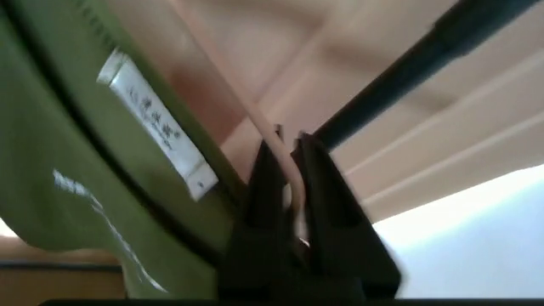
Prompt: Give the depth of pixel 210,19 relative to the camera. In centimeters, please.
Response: 34.8 centimeters, roughly.

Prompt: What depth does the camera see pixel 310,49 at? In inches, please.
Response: Approximately 16.5 inches.

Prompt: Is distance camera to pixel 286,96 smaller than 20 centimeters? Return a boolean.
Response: False

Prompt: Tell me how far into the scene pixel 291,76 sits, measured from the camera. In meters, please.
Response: Depth: 0.463 meters.

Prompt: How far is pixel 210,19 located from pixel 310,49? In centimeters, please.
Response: Around 15.5 centimeters.

